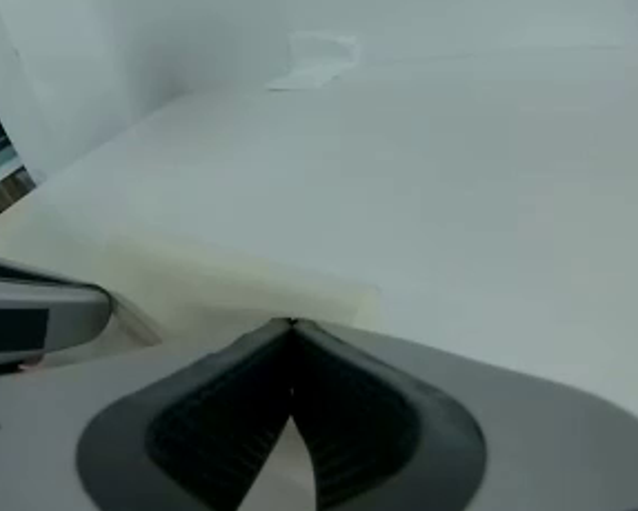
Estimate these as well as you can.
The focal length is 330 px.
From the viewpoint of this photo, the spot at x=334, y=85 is 40.5 cm away.
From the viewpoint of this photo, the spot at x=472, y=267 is 16.8 cm away.
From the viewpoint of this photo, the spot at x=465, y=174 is 22.2 cm away.
